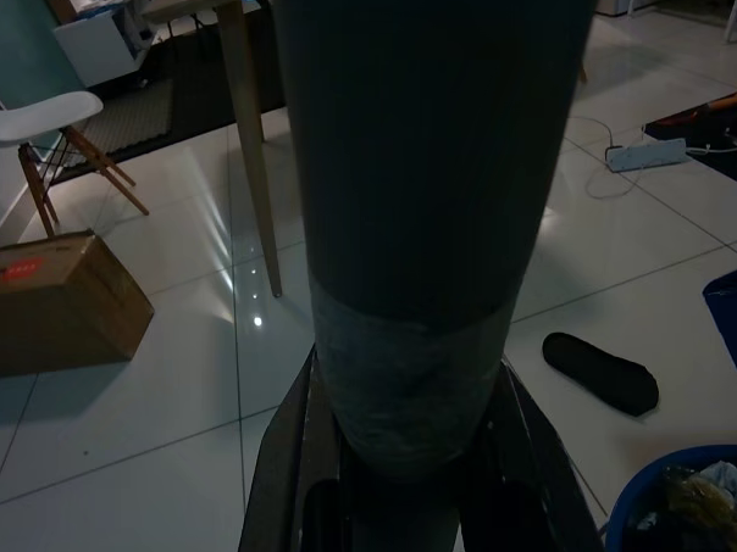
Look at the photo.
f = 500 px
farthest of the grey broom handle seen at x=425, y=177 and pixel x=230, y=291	pixel x=230, y=291
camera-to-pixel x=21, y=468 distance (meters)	1.071
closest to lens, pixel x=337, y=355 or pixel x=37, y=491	pixel x=337, y=355
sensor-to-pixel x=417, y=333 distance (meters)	0.056
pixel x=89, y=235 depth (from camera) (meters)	1.192
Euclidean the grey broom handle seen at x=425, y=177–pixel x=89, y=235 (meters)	1.328
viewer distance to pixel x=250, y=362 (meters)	1.133
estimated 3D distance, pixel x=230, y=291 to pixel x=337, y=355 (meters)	1.339
